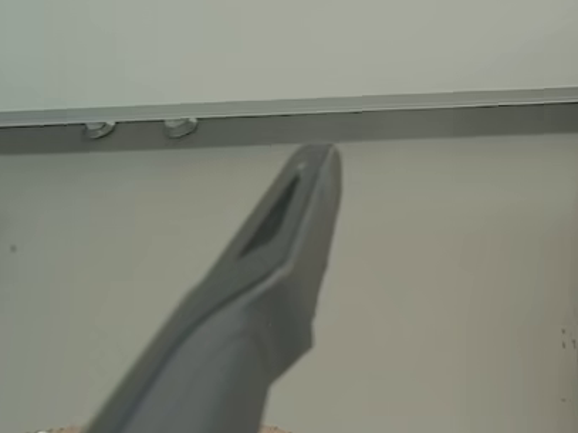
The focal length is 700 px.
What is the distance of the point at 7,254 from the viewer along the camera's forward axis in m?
0.805

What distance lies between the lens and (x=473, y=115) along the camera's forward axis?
78.9cm

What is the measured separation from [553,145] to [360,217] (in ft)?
0.744

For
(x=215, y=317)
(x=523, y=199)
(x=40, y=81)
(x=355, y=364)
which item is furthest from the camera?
(x=40, y=81)

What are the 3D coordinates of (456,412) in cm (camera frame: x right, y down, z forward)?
(13.2, 15.4, 56.0)

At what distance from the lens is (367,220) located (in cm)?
71.9

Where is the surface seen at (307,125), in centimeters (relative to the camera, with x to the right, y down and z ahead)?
(2.2, -10.8, 84.4)

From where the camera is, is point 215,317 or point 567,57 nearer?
point 215,317

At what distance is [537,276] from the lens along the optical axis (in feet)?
2.040

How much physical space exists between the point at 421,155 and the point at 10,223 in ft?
1.460

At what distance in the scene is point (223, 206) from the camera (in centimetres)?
78.2

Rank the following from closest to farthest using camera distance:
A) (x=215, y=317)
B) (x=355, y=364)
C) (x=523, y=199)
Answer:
(x=215, y=317) < (x=355, y=364) < (x=523, y=199)

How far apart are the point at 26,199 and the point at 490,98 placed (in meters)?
0.526

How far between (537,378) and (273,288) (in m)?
0.529

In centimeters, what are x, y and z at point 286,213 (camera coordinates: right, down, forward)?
(0.0, 0.0, 9.7)

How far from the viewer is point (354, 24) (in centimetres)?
67.0

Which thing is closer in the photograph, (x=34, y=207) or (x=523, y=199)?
(x=523, y=199)

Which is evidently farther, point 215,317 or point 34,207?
point 34,207

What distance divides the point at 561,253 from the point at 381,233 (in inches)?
7.01

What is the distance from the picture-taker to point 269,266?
0.088 metres

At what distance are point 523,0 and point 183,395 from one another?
0.622 m

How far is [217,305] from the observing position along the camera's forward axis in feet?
0.278

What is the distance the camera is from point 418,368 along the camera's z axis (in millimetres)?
595
